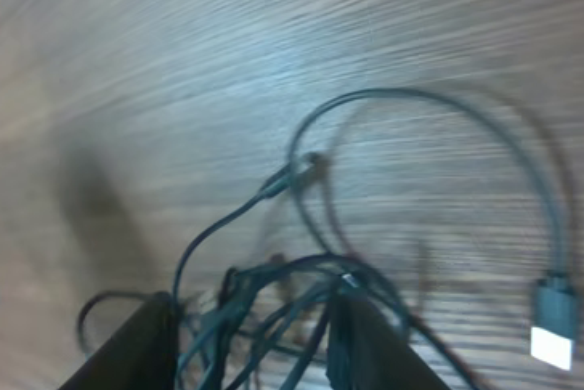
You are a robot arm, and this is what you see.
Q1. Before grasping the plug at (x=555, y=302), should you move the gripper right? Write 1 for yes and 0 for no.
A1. 1

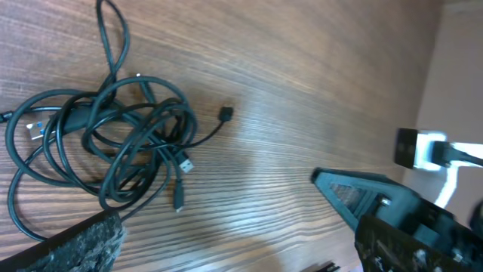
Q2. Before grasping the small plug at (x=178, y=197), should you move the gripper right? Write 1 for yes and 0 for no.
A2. 0

